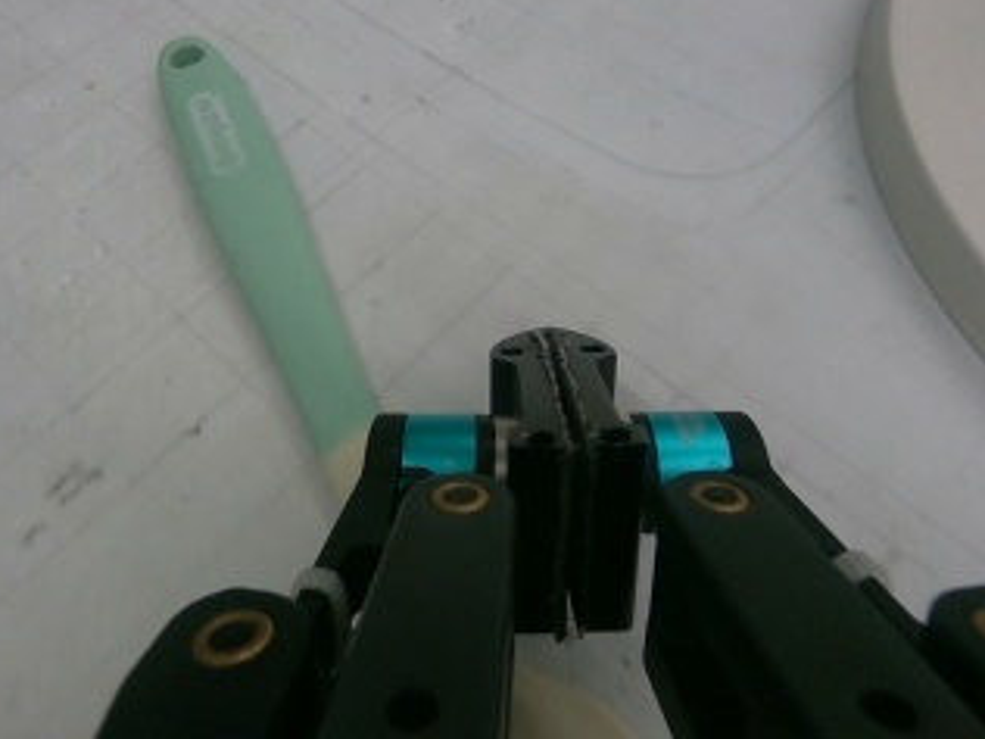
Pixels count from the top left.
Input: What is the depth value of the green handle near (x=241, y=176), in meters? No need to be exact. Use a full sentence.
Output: The camera sees the green handle near (x=241, y=176) at a depth of 0.13 m.
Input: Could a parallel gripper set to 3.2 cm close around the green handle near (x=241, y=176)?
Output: Yes.
